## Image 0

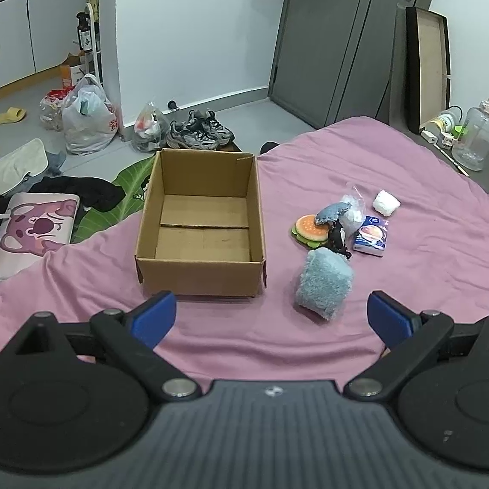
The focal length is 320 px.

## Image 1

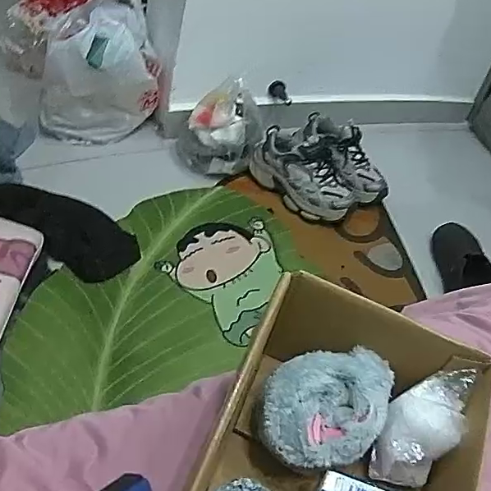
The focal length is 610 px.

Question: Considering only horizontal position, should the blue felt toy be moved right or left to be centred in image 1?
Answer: left

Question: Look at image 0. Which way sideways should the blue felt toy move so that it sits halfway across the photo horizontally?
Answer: left

